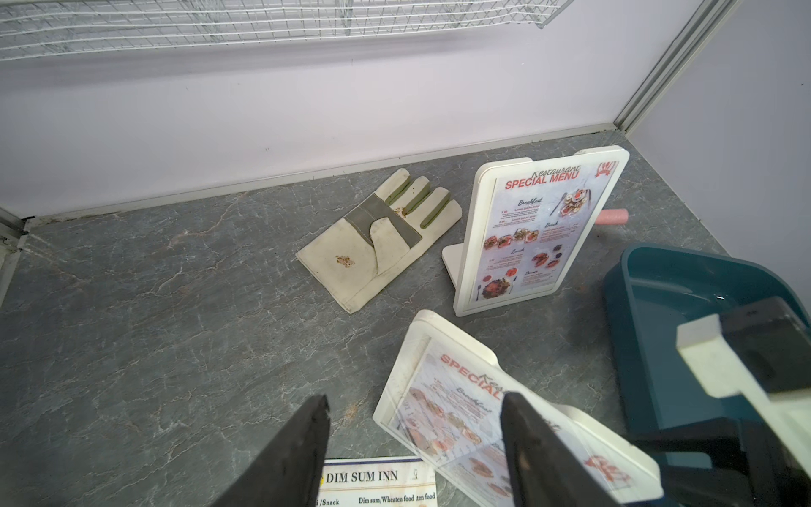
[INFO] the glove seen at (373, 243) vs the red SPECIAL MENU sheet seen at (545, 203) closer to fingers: the red SPECIAL MENU sheet
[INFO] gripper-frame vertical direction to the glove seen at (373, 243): down
